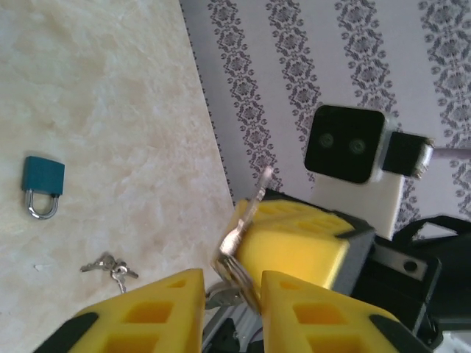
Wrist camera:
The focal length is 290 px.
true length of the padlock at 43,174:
6 cm.
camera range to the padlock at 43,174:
29 cm.
